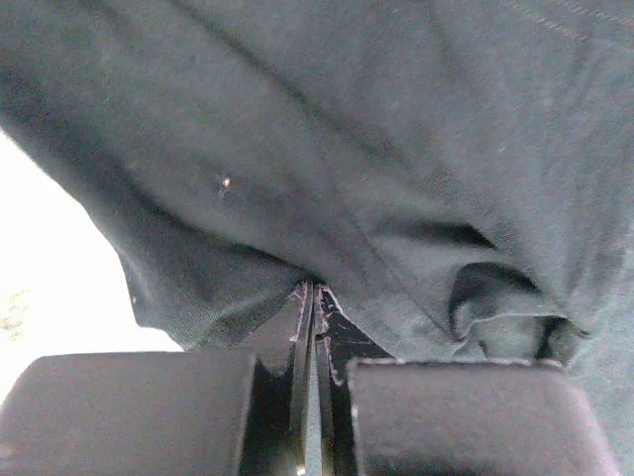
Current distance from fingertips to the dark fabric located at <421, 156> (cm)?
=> 6.3
